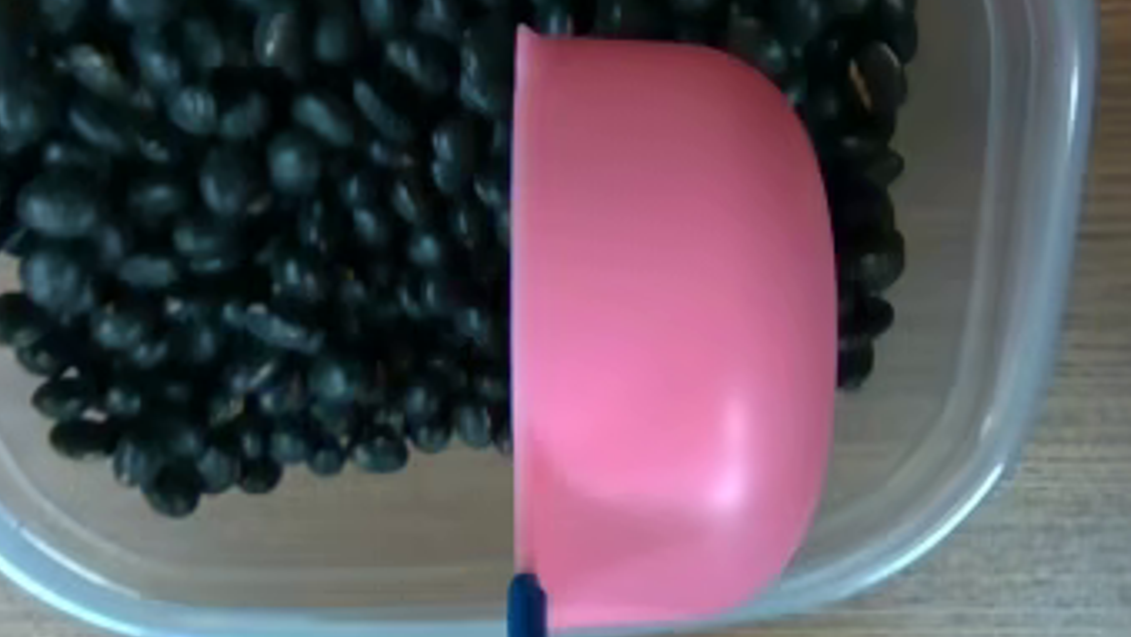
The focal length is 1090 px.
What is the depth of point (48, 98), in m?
0.144
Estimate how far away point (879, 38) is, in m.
0.151
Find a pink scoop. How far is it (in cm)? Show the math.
Position in the image: (668, 201)
Edge pixels: (673, 45), (673, 621)
Apparent span = 621 − 45 = 576 px
Actual span ≈ 6.7 cm
Depth = focal length × actual span / apparent span = 1090 × 6.7 / 576 = 12.7 cm
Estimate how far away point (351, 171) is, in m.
0.151
